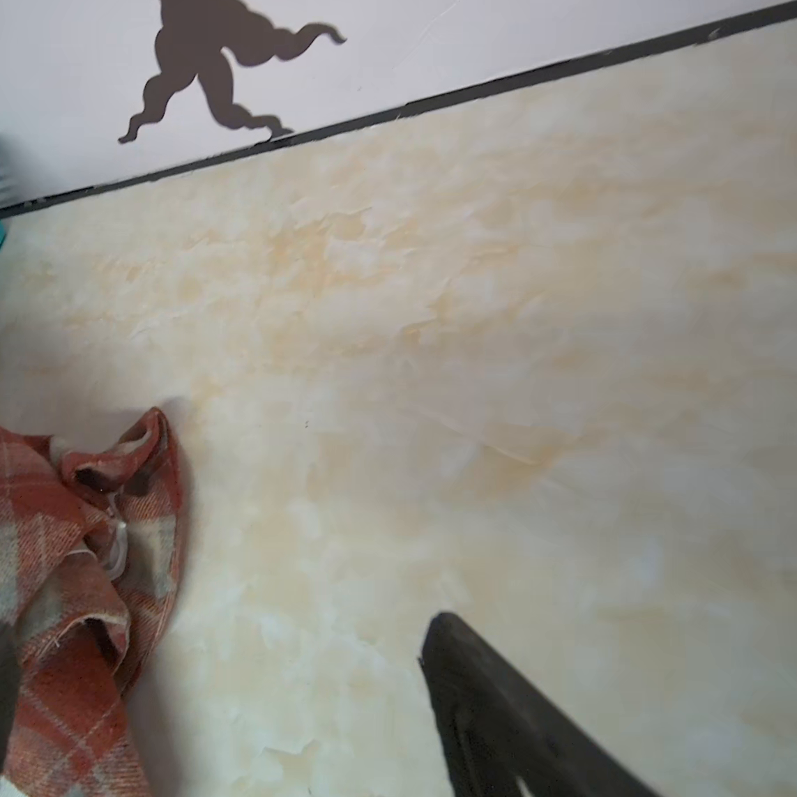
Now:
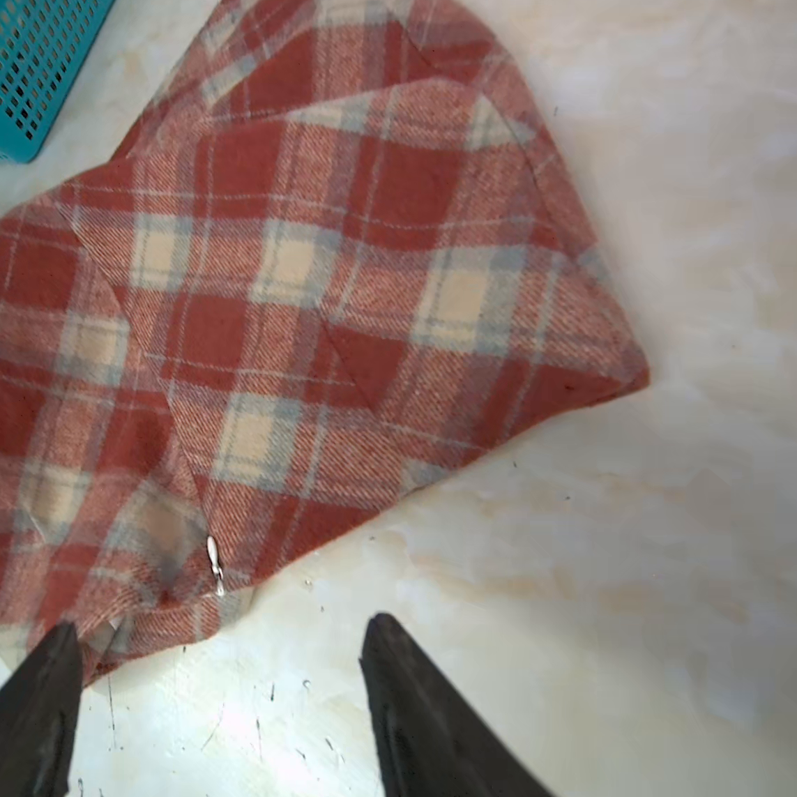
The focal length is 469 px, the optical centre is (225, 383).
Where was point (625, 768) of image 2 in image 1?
out of view
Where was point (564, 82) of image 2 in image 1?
[313, 397]
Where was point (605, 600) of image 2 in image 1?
out of view
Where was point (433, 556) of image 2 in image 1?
out of view
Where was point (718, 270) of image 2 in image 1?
[430, 577]
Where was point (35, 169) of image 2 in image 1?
out of view
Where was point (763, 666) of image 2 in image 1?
out of view
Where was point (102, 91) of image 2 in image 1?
out of view
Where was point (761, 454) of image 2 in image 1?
hidden
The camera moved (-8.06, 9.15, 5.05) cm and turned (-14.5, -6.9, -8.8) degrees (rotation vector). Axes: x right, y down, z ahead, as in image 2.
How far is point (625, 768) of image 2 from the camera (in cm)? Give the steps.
Same point in image 1: out of view, so can't triangulate
Depth: about 16.1 cm
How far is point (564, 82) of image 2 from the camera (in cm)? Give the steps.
Same point in image 1: (313, 397)
Lens distortion: small, but non-square pixels can throw off triangulation
Depth: about 24.9 cm
